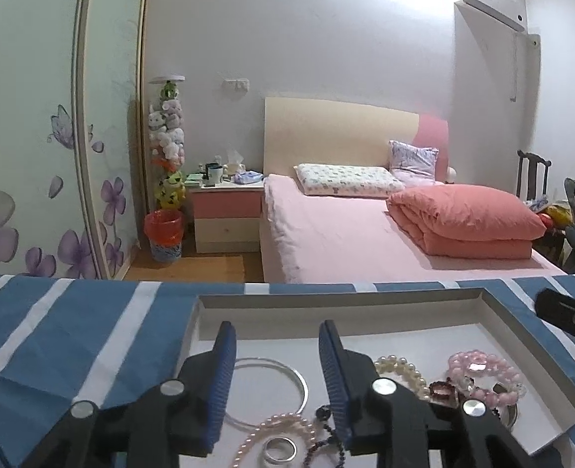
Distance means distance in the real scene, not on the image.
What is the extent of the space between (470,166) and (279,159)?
1.731 m

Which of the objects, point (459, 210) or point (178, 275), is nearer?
point (459, 210)

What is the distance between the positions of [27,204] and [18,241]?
5.57 inches

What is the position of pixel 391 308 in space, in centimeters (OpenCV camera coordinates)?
(10.7, 7.6, 29.6)

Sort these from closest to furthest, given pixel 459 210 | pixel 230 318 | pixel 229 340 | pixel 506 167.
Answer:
pixel 229 340
pixel 230 318
pixel 459 210
pixel 506 167

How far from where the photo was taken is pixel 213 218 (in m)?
1.921

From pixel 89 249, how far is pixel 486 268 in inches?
72.83

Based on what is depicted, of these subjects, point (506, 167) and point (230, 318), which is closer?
point (230, 318)

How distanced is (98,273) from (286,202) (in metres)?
1.088

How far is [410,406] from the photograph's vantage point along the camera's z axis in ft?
0.214

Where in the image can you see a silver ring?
[279, 449]

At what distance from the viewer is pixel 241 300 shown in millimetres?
278

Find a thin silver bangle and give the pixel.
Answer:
[305, 387]

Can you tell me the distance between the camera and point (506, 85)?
211.8 cm

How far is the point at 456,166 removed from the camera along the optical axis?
2353 millimetres

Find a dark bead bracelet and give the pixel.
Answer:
(326, 456)

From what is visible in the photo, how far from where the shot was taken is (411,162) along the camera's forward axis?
2.095m

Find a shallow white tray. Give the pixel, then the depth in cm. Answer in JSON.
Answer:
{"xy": [329, 302], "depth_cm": 28.9}

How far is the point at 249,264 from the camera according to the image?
1912 mm

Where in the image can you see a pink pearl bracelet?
(235, 466)

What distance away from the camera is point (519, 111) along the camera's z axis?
7.295 feet

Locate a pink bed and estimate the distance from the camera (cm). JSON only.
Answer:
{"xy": [354, 239], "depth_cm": 126.9}

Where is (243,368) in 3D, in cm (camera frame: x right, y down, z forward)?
(-3.6, 11.0, 23.3)
